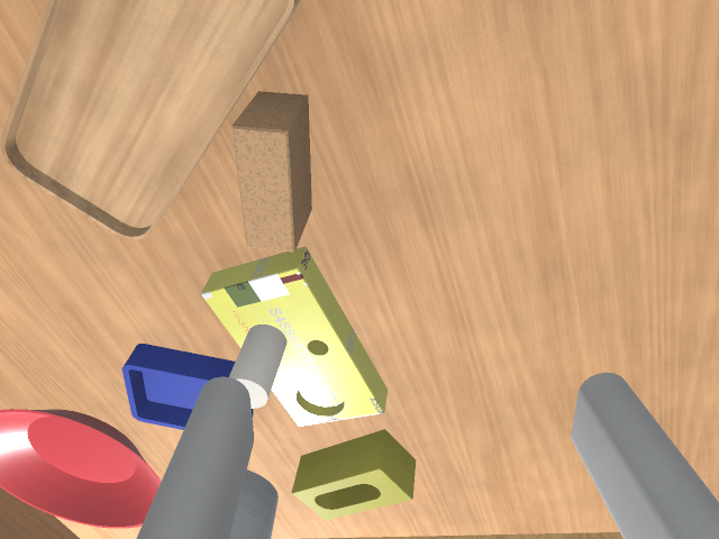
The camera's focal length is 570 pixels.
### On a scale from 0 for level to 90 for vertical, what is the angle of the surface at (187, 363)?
Roughly 90°

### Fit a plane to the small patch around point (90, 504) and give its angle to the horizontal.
Roughly 37°

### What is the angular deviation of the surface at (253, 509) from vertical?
Roughly 5°

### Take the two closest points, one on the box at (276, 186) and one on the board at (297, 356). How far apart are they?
Roughly 0.02 meters

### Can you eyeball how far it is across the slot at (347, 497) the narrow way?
Roughly 0.02 meters

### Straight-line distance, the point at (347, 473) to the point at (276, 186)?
Roughly 0.22 meters

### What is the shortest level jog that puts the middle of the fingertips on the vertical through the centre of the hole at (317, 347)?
Roughly 0.14 meters

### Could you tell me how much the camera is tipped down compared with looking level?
Roughly 51°

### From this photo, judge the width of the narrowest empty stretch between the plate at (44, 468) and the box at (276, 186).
Roughly 0.22 meters

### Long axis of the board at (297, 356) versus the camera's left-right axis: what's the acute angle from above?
Roughly 66°

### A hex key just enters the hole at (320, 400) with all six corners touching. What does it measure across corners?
Roughly 0.03 meters

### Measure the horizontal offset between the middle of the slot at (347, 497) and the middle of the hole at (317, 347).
Roughly 0.13 meters

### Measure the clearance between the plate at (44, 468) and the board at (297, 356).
Roughly 0.12 meters

